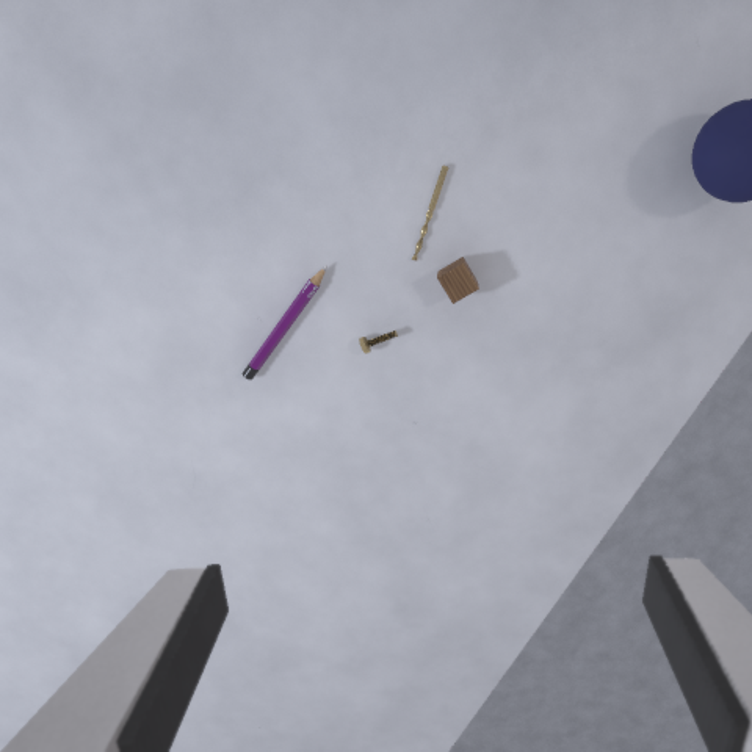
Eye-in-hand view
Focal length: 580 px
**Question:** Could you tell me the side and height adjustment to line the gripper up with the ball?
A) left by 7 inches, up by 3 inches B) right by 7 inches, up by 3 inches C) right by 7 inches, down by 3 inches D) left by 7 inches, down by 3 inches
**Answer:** B

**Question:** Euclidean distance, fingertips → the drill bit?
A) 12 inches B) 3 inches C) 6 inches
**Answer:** A

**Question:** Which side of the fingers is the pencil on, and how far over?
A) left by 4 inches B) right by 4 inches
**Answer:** A

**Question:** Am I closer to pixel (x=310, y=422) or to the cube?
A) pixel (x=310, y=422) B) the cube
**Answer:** B

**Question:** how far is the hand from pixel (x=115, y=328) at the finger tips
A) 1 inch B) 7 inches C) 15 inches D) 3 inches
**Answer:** C

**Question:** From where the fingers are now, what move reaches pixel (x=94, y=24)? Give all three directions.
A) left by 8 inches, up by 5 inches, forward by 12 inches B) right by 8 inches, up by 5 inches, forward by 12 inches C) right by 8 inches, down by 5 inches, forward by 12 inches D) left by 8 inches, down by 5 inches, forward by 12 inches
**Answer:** A

